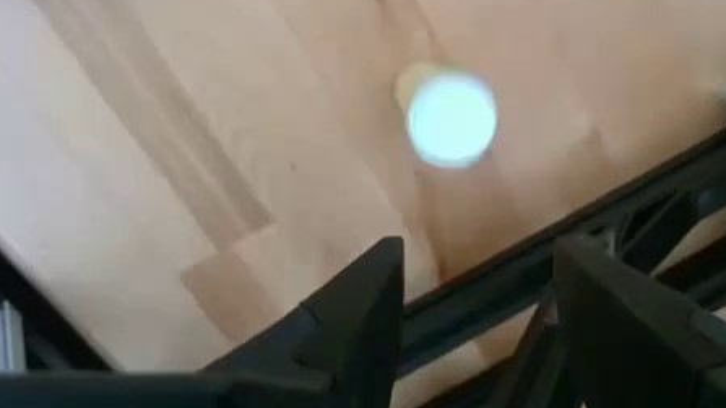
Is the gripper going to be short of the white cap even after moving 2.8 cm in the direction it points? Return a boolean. True
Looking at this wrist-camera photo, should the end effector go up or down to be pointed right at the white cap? up
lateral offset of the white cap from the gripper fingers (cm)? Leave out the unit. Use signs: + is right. -0.8
